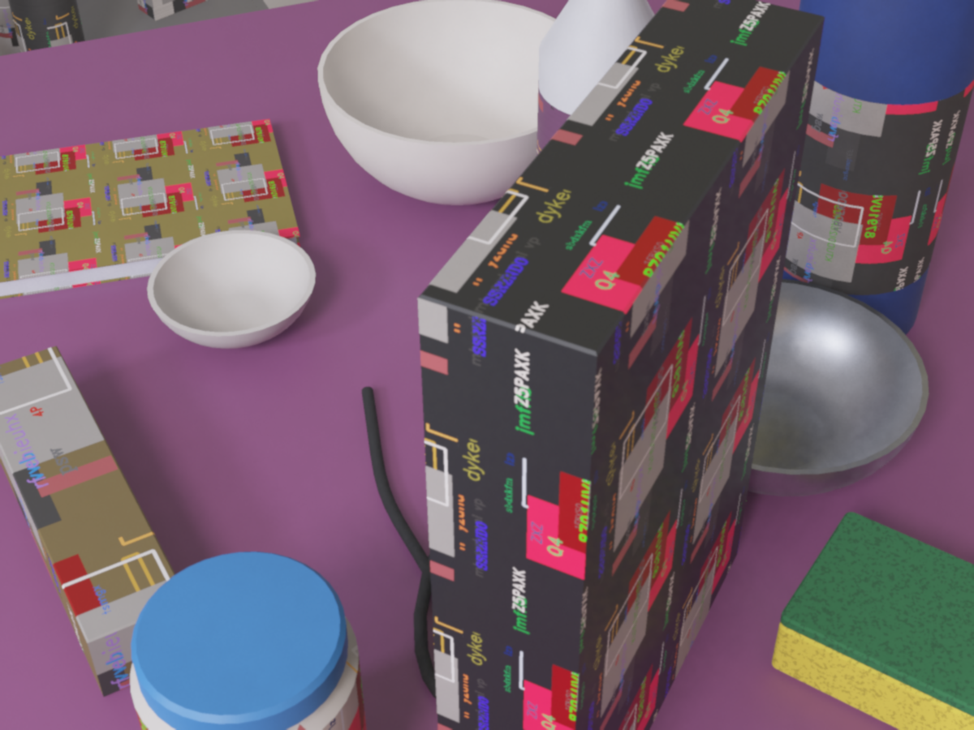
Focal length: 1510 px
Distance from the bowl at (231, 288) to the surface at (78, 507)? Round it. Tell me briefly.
Close to 20 centimeters.
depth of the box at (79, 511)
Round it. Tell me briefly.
Depth: 67 centimeters.
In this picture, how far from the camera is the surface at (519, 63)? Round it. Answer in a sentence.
It's roughly 95 centimeters from the lens.
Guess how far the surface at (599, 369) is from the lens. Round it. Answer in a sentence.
It's roughly 39 centimeters from the lens.
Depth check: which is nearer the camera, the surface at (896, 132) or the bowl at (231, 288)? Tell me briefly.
Closer: the surface at (896, 132)
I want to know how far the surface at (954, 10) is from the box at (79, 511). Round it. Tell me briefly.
45 centimeters
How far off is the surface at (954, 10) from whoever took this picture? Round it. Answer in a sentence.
It's roughly 67 centimeters from the lens.
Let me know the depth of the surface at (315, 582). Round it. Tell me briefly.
Maybe 55 centimeters.
